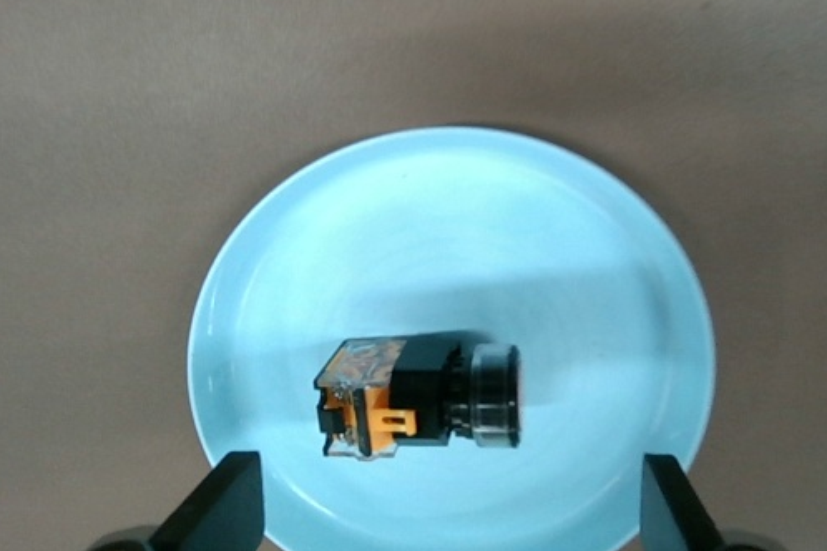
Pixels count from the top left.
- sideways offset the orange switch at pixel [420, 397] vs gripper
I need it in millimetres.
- left by 13 mm
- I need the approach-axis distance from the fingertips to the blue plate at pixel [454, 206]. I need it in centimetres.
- 6.8 cm
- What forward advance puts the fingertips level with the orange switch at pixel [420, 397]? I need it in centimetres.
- 4.5 cm
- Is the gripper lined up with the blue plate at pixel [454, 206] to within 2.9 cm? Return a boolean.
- false
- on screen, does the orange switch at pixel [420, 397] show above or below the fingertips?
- above
